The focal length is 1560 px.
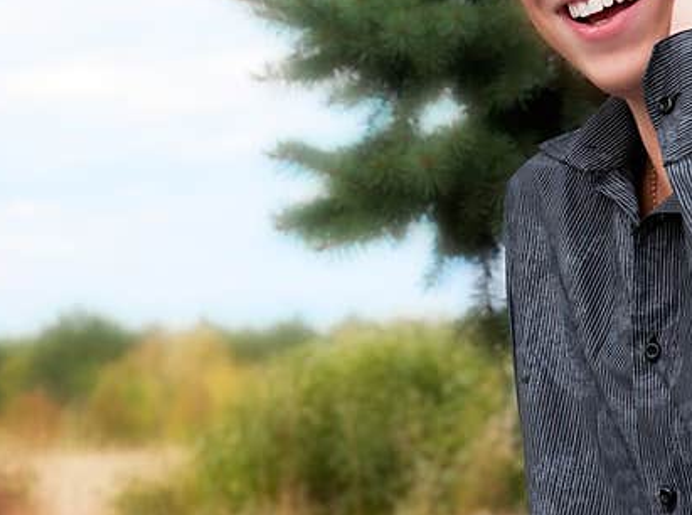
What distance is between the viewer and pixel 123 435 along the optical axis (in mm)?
6870

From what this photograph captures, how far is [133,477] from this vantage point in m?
6.77

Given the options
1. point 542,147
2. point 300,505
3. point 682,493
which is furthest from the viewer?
point 300,505

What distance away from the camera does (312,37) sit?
156 inches

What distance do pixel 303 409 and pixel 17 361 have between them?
1264mm

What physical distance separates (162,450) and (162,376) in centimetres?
32

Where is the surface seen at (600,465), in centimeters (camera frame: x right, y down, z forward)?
(28, 23, 172)

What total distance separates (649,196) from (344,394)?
5.17m

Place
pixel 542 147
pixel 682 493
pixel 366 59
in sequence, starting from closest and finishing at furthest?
1. pixel 682 493
2. pixel 542 147
3. pixel 366 59

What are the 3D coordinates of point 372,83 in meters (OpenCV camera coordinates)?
(0.07, -0.46, 4.07)

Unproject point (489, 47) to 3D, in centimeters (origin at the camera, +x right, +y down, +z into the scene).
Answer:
(37, -54, 400)

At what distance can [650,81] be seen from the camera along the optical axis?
1.44 m

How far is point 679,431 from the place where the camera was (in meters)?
1.54

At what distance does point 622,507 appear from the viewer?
1.69m

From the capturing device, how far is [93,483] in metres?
6.72

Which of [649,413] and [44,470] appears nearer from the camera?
[649,413]

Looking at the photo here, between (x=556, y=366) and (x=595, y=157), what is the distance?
245 mm

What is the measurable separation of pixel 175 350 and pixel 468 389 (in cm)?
129

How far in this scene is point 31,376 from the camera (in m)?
6.86

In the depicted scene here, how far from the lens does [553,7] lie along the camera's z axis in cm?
161

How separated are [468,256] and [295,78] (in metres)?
0.70

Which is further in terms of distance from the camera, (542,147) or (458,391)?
(458,391)

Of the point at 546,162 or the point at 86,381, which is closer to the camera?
the point at 546,162
